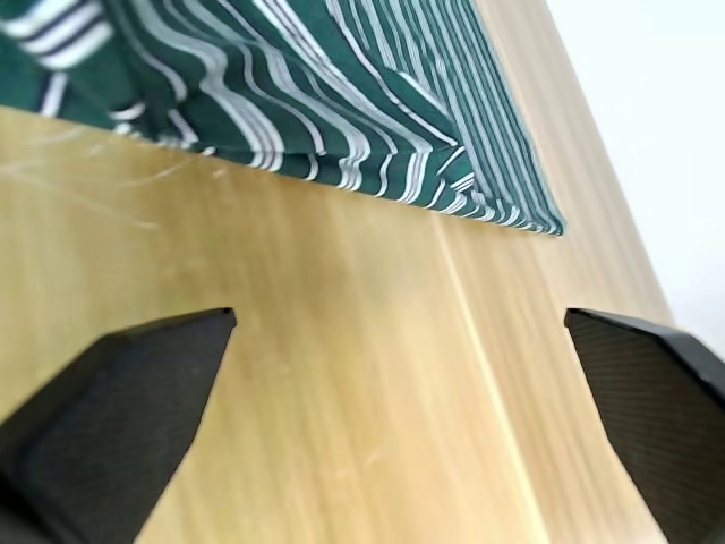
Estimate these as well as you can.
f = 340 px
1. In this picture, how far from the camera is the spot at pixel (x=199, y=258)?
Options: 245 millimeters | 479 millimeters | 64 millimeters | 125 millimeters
125 millimeters
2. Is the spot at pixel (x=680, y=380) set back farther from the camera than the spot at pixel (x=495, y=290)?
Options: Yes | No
No
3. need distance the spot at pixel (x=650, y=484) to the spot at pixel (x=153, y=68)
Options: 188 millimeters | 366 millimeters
188 millimeters
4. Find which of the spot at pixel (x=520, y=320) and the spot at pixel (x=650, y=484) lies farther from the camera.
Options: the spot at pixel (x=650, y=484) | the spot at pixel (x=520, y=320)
the spot at pixel (x=520, y=320)
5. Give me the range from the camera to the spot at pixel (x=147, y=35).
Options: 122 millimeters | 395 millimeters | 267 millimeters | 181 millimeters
122 millimeters
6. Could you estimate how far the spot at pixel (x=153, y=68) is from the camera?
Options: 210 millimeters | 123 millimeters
123 millimeters
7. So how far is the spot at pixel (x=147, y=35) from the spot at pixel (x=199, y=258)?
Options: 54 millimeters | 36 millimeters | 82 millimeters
82 millimeters
